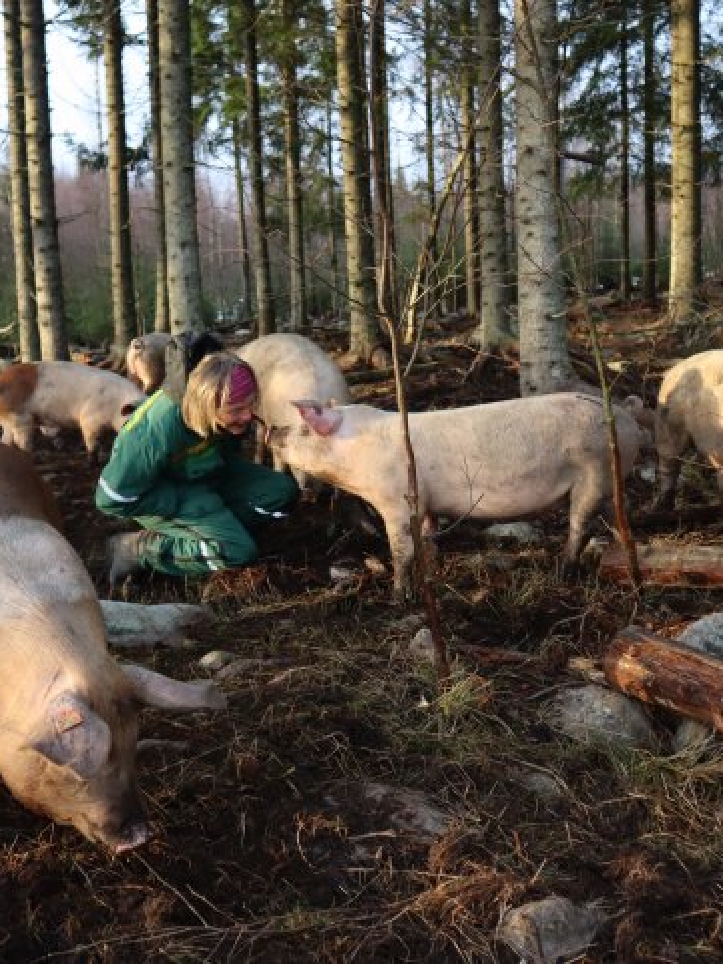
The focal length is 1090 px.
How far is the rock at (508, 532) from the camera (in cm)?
645.9
